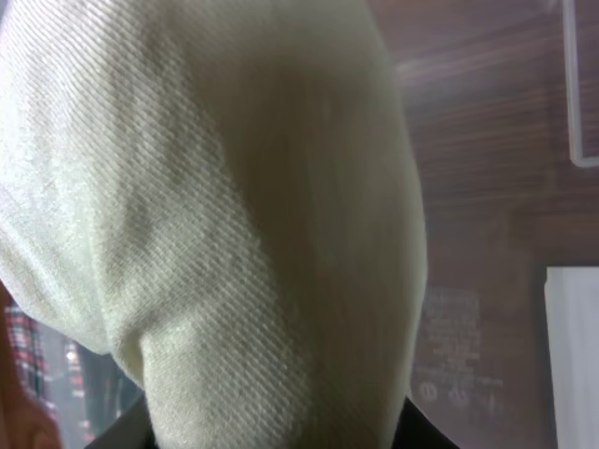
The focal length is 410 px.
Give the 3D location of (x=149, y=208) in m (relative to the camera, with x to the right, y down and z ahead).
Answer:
(-0.025, -0.003, 0.066)

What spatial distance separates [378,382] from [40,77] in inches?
3.20

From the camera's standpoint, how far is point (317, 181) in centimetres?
7.3

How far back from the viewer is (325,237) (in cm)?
7.2

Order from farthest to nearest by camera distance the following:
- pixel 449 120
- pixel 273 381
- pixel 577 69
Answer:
pixel 449 120 > pixel 577 69 > pixel 273 381

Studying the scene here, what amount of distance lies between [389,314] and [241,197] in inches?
1.40

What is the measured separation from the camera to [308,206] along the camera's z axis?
0.233ft

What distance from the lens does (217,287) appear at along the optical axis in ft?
0.21

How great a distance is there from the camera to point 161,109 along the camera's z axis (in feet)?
0.21

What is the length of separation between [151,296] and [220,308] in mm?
12

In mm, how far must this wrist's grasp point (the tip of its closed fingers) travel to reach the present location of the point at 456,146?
140

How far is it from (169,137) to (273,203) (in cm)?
2.0

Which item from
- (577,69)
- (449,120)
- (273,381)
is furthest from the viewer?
(449,120)

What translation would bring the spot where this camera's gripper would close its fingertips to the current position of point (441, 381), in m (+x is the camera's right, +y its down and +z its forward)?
(0.077, 0.046, 0.116)

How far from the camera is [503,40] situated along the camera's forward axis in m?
0.17

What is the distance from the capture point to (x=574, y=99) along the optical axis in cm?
16.1

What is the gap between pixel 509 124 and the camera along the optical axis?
17.6cm

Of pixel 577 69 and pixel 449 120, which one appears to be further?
pixel 449 120

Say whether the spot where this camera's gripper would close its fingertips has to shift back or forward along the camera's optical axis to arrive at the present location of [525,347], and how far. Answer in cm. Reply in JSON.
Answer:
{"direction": "forward", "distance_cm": 9.2}

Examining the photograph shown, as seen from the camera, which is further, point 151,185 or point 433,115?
point 433,115

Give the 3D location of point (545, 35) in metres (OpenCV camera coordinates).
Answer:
(0.097, -0.075, 0.163)

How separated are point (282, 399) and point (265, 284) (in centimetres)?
1.8

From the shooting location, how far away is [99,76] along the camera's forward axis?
6.6cm

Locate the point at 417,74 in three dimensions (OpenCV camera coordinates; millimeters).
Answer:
(55, -71, 193)

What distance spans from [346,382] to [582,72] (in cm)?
15.9

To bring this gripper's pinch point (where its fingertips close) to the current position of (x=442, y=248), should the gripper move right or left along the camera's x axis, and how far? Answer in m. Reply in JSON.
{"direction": "right", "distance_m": 0.074}
